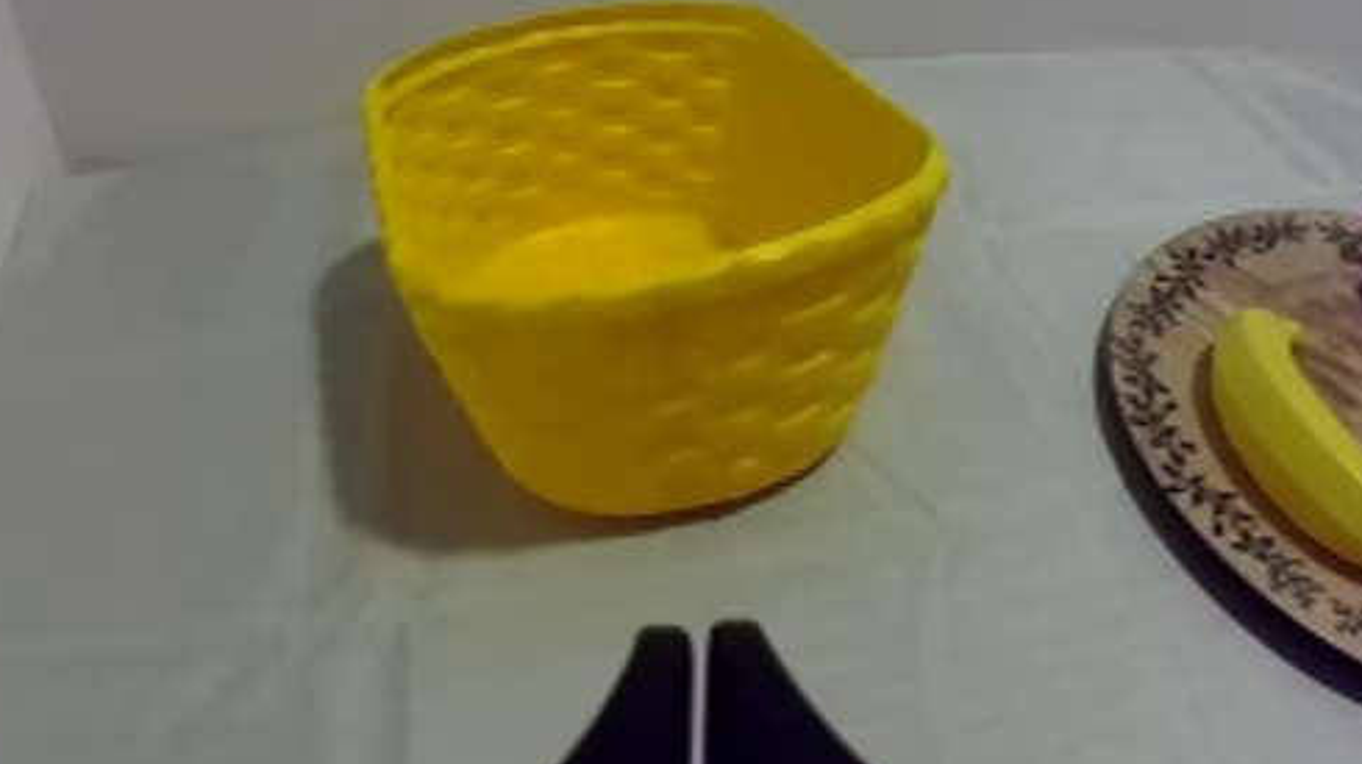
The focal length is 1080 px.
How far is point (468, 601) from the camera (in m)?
0.367
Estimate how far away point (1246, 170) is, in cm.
56.1
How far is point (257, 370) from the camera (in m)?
0.473
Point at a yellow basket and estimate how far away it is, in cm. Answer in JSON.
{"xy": [660, 187], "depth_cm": 52.8}
